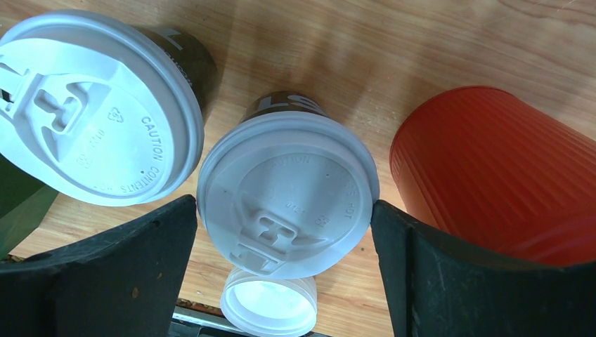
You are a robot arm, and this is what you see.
Measured along the approach axis, the fingertips are short of the red cup by 8 mm.
Horizontally, the red cup is offset from the gripper to the right.
